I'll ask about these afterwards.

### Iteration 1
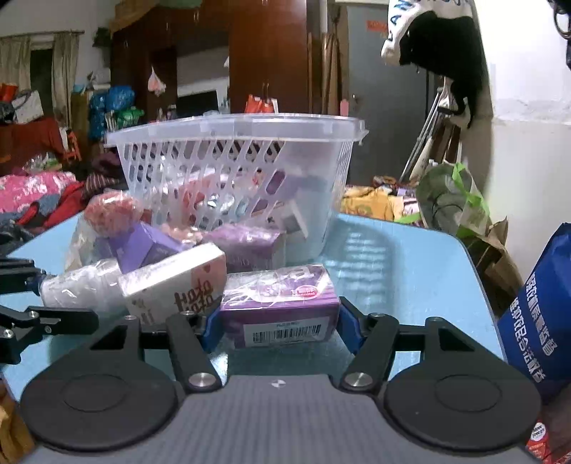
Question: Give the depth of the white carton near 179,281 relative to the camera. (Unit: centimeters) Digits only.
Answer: 14.9

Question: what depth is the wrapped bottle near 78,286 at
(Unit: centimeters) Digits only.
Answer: 14.2

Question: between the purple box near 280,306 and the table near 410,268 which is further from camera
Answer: table


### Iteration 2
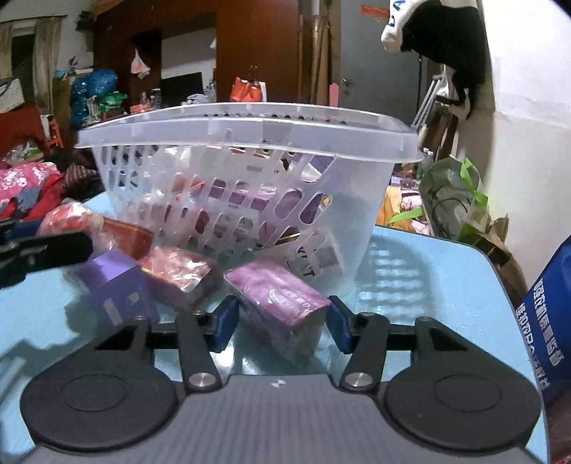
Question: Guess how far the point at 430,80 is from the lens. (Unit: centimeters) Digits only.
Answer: 188.1


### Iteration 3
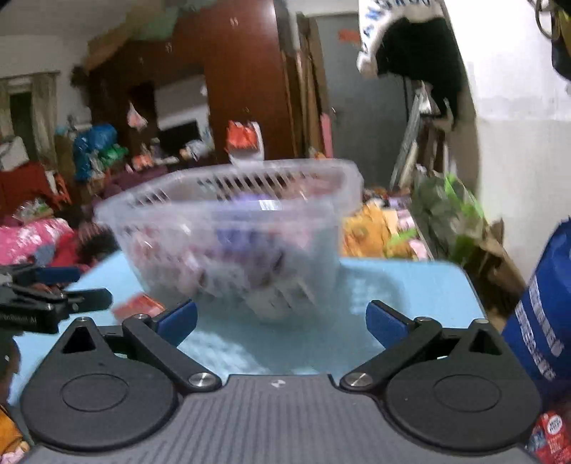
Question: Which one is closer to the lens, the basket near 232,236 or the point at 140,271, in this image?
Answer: basket near 232,236

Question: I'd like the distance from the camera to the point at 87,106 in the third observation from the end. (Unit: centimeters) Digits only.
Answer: 242.5

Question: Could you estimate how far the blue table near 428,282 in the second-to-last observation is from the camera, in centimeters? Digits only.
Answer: 21.7

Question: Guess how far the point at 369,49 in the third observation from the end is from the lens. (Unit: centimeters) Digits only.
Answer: 197.4

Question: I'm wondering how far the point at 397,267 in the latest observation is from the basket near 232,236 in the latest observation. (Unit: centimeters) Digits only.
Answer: 22.9

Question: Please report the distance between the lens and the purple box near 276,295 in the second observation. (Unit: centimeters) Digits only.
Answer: 12.8

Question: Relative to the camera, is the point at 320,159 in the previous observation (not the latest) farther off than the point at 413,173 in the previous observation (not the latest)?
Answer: No

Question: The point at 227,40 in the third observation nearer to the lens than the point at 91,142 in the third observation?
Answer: Yes

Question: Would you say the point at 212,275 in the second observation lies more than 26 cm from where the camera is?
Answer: No

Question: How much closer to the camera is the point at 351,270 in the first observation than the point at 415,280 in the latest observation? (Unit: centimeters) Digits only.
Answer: 5.1

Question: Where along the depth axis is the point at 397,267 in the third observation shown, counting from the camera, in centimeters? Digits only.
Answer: 32.2

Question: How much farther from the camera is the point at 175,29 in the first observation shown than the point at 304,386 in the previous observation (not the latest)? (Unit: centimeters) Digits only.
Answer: 204.6

